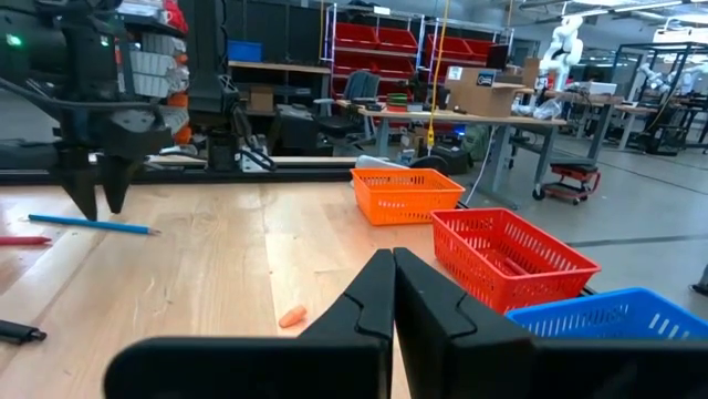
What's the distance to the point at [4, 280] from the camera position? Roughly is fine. 34 cm.
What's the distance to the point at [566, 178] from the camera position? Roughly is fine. 354 cm.
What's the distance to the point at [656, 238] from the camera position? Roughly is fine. 269 cm.
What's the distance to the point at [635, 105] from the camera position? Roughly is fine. 468 cm.
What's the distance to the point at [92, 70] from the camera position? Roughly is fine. 36 cm.
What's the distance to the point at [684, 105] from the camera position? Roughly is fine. 490 cm.
